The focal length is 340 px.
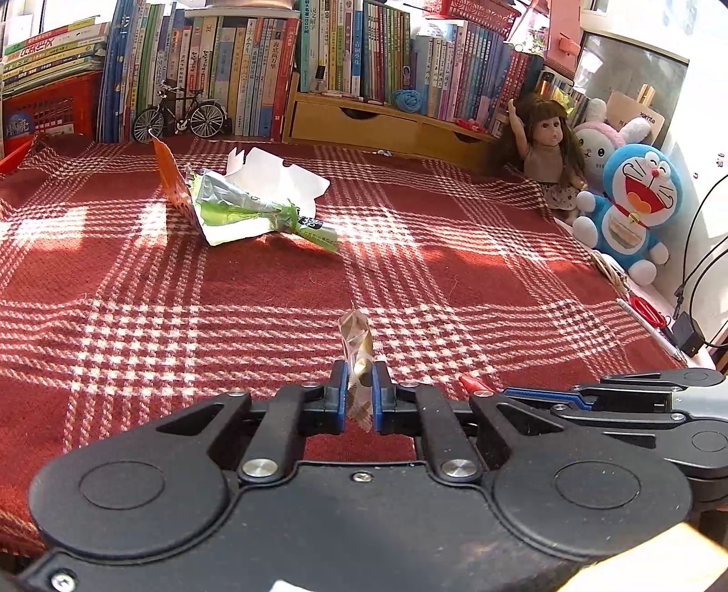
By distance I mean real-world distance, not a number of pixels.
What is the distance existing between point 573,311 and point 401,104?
0.48 metres

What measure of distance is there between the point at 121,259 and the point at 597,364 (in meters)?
0.45

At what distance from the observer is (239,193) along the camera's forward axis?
270 millimetres

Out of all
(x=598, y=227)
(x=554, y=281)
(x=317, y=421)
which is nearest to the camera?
(x=317, y=421)

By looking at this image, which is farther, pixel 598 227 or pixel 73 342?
pixel 598 227

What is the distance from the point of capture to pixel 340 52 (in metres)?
0.53

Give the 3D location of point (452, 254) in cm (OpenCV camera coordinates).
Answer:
(9.7, -3.5, 35.5)

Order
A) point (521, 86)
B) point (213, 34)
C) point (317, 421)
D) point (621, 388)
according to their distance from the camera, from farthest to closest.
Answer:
point (521, 86) → point (213, 34) → point (621, 388) → point (317, 421)

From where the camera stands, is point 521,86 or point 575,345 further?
point 521,86

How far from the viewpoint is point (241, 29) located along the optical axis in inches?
17.26

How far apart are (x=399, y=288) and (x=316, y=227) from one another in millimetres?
90

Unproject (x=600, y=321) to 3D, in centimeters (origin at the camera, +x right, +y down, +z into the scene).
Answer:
(27.1, 3.9, 31.4)

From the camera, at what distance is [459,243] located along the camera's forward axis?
382 mm

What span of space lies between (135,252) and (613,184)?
707 millimetres

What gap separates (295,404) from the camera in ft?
0.29

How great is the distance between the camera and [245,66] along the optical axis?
48.6 cm

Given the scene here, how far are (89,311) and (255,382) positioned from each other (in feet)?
0.45

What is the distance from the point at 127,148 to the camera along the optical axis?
16.30 inches

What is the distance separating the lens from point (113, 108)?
410mm

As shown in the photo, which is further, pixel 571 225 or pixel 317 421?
pixel 571 225

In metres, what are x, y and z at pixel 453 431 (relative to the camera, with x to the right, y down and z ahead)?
(0.022, 0.034, 0.073)

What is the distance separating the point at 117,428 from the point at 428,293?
0.26 m

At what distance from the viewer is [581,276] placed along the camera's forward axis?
408 millimetres
